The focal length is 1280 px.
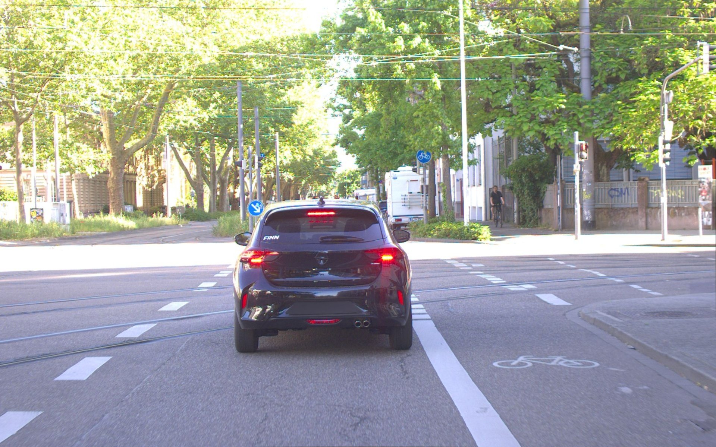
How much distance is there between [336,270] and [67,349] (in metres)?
3.29

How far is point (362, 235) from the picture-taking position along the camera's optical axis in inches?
454

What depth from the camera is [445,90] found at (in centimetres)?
4605

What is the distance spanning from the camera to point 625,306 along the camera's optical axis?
1587 centimetres

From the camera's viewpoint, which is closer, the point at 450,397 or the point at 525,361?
the point at 450,397

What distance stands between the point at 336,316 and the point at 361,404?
1.92 meters

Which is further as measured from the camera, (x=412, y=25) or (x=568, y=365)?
(x=412, y=25)

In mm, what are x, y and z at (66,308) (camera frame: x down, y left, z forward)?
(1268, 4102, 18167)

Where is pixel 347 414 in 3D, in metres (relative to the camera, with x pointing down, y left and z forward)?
(1.36, 0.06, 8.96)

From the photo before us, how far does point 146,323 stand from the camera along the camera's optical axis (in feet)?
50.7

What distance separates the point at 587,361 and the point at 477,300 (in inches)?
260

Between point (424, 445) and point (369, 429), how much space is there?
63 cm

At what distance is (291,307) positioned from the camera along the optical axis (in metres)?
11.3

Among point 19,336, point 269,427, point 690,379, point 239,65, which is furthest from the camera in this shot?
point 239,65

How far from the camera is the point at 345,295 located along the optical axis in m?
11.2

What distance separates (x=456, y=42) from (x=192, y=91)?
106ft

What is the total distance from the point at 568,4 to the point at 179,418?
4006 centimetres

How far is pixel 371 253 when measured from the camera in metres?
11.3

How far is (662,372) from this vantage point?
10848 mm

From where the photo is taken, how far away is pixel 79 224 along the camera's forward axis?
212 feet

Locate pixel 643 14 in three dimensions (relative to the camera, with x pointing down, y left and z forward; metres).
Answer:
(-7.23, -10.23, 45.40)

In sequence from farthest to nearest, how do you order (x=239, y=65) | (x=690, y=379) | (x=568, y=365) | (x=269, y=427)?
(x=239, y=65)
(x=568, y=365)
(x=690, y=379)
(x=269, y=427)

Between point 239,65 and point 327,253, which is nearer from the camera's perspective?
point 327,253
